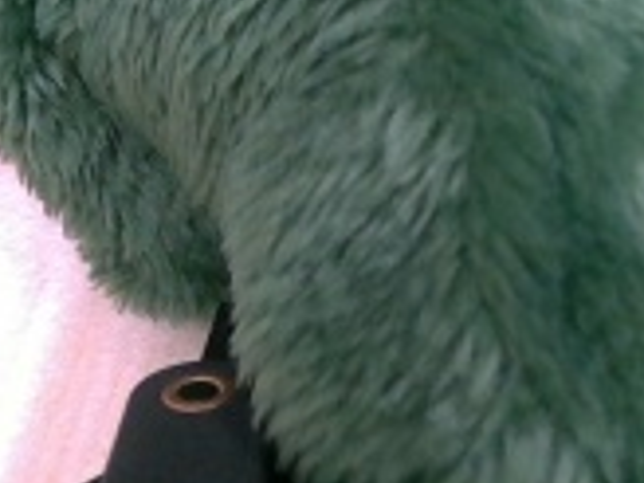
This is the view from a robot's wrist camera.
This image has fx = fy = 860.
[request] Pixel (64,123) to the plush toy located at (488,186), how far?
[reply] The distance separating pixel (64,123) and the plush toy located at (488,186) is roughly 1.8 in.
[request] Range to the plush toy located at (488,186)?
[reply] The image puts the plush toy located at (488,186) at a depth of 2.6 in.
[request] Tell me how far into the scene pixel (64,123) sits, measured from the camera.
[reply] Seen from the camera, pixel (64,123) lies at a depth of 3.4 in.
